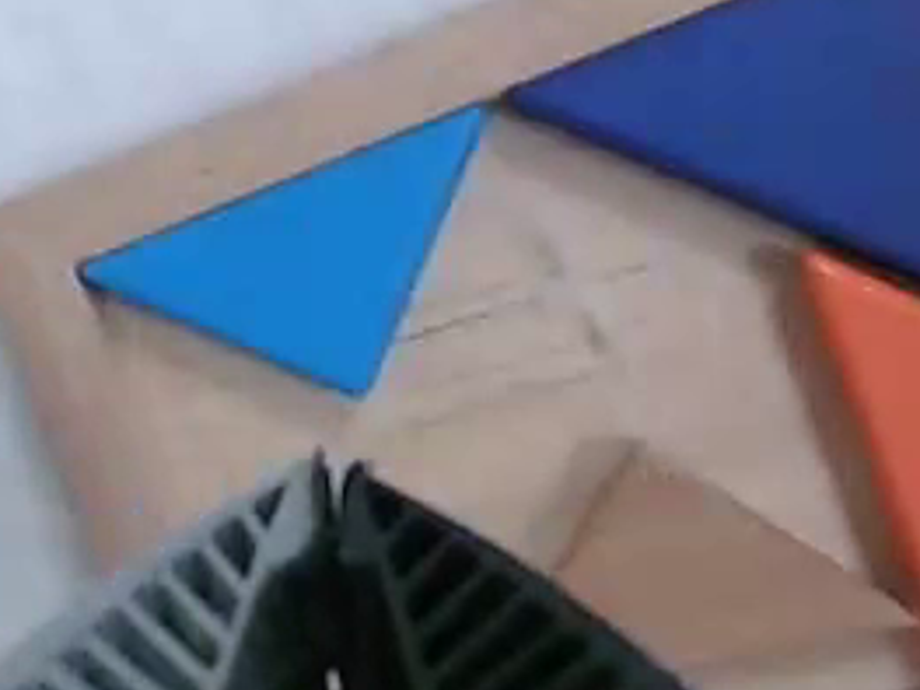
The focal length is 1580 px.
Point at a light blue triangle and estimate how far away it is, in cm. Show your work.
Location: (302, 253)
Edge pixels: (279, 185), (362, 389)
Apparent size = sqrt((362 - 279)^2 + (389 - 185)^2) = 220 px
True size ≈ 2.3 cm
Depth = focal length * true size / apparent size = 1580 * 2.3 / 220 = 16.5 cm
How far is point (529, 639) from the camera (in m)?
0.11
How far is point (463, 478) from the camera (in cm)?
17.0
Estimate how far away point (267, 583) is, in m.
0.11
